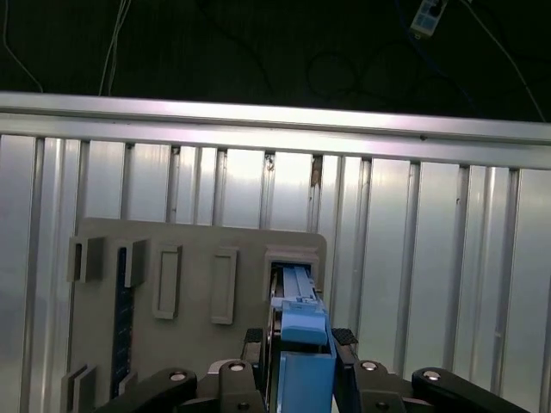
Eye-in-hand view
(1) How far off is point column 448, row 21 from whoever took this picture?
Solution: Roughly 108.2 cm.
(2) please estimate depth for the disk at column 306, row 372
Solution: It's about 12.5 cm away.
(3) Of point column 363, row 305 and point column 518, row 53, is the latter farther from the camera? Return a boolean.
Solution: True
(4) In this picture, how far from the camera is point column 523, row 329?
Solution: The camera is 27.6 cm from point column 523, row 329.
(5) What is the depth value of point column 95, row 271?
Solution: 27.3 cm.
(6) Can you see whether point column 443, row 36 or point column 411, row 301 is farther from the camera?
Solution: I think point column 443, row 36.
